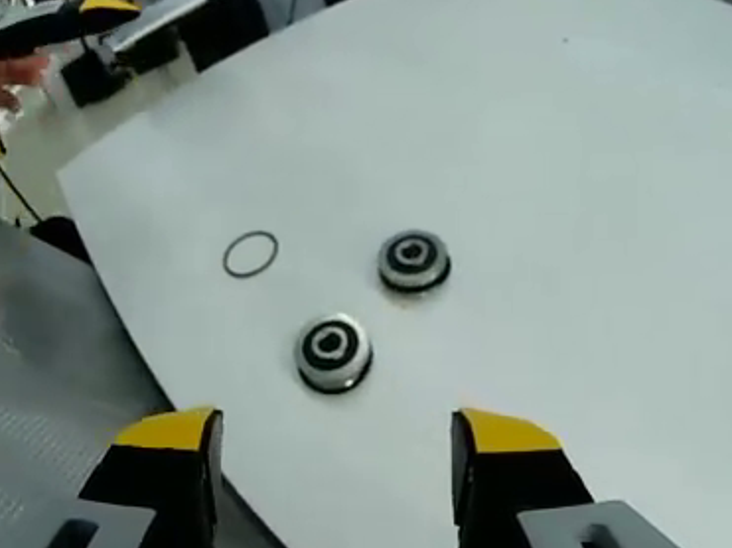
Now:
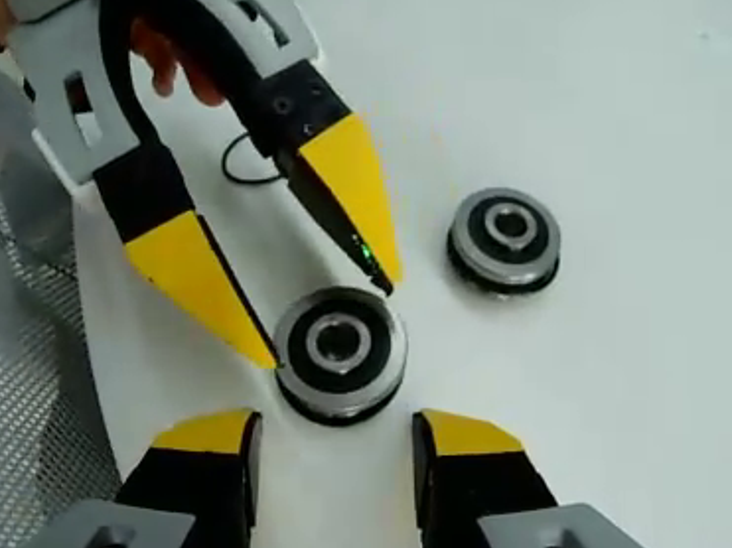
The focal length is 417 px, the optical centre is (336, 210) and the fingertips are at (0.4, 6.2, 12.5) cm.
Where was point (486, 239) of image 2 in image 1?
[397, 264]
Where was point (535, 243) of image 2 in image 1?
[429, 257]
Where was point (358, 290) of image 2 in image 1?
[332, 317]
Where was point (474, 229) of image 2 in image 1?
[390, 260]
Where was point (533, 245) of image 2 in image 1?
[429, 259]
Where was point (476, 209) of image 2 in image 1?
[391, 248]
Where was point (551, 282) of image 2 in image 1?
[448, 276]
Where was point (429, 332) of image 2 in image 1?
[381, 327]
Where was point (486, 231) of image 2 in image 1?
[397, 260]
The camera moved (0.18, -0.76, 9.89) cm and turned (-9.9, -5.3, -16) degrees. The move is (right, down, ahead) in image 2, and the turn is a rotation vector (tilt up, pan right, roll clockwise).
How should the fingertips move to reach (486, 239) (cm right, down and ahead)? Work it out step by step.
In image 1: (397, 264)
Lens distortion: too large to triangulate
Estimated depth ≈ 14.0 cm
Right of the camera ≈ 5.3 cm
Down from the camera ≈ 1.0 cm
From the fingertips = (right, down, depth) - fingertips = (5.3, 1.0, 14.0) - (0.4, 6.2, 12.5) = (4.9, -5.2, 1.5) cm
Would closing now pinch that exact spot? no
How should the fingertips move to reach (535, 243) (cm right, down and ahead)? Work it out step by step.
In image 1: (429, 257)
Lens distortion: too large to triangulate
Estimated depth ≈ 13.6 cm
Right of the camera ≈ 7.1 cm
Down from the camera ≈ 1.2 cm
From the fingertips = (right, down, depth) - fingertips = (7.1, 1.2, 13.6) - (0.4, 6.2, 12.5) = (6.7, -5.0, 1.1) cm
Would closing now pinch that exact spot? no
